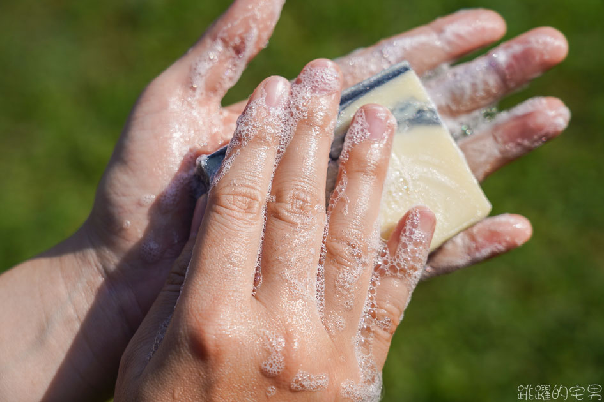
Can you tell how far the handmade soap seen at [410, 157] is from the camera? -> 24.1 cm.
